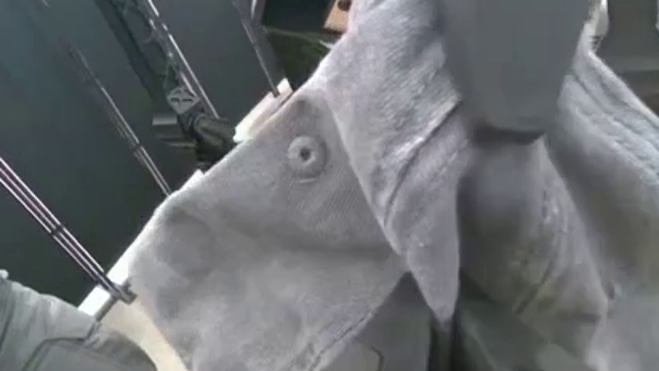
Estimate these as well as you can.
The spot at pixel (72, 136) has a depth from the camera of 240.2 centimetres.
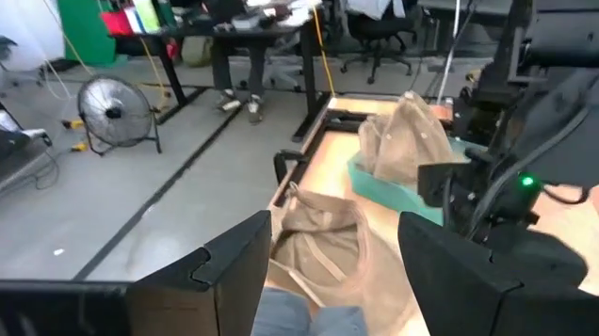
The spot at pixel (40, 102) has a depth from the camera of 352.0 centimetres.
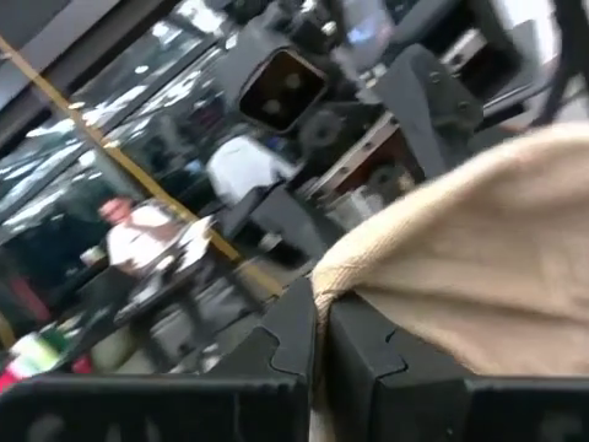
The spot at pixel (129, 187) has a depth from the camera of 348.8 centimetres.
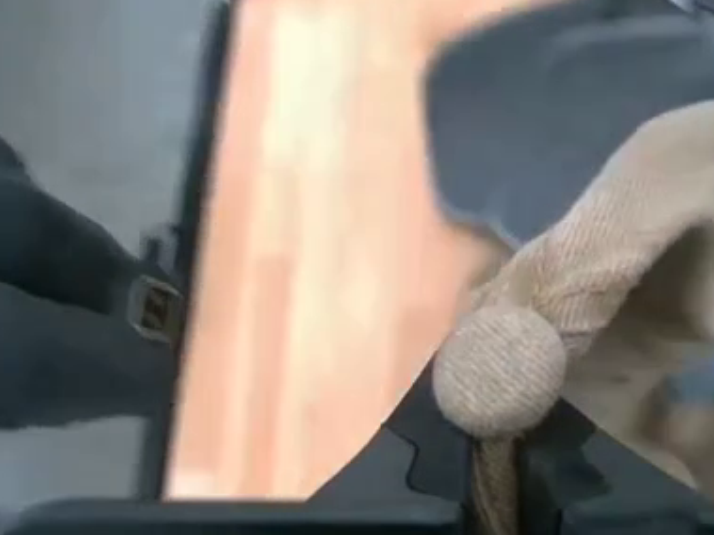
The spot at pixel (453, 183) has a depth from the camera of 47.1 centimetres.
